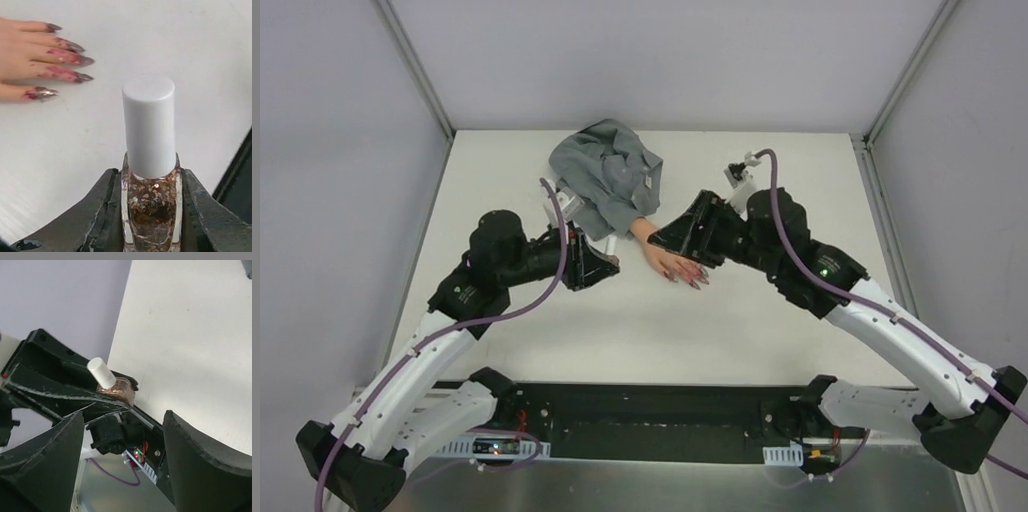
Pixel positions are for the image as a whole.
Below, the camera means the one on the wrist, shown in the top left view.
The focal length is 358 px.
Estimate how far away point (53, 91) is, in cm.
39.9
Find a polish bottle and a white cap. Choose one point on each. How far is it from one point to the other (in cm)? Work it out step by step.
Polish bottle: at (153, 217), depth ~ 11.6 cm
White cap: at (148, 126), depth ~ 10.5 cm
Offset in the image plane ~ 2.9 cm
Depth offset = 11.6 - 10.5 = 1.1 cm
Straight-line distance = sqrt(offset in the image plane**2 + depth offset**2) = sqrt(2.9**2 + 1.1**2) = 3.1 cm
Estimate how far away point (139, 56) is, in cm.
48.5
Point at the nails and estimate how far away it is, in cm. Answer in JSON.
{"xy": [86, 61], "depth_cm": 43.5}
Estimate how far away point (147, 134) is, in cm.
10.7
